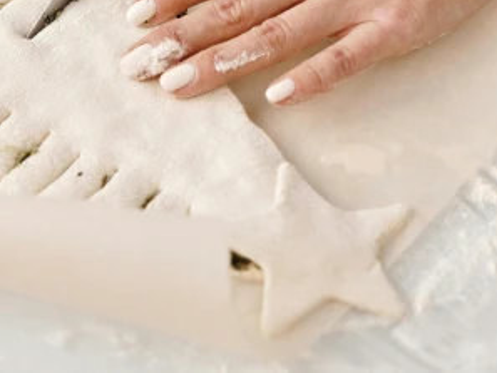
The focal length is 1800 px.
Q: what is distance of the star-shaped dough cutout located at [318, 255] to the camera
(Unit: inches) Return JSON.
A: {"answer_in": 27.5}
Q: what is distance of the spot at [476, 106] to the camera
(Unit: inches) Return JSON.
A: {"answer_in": 29.5}
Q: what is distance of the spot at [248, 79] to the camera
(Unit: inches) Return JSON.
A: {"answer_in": 30.2}
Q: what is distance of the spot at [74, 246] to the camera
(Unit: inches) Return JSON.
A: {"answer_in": 27.7}
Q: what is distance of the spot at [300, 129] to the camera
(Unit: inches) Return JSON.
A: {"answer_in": 29.4}
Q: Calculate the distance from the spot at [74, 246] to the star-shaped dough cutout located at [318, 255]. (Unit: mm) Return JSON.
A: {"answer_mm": 96}
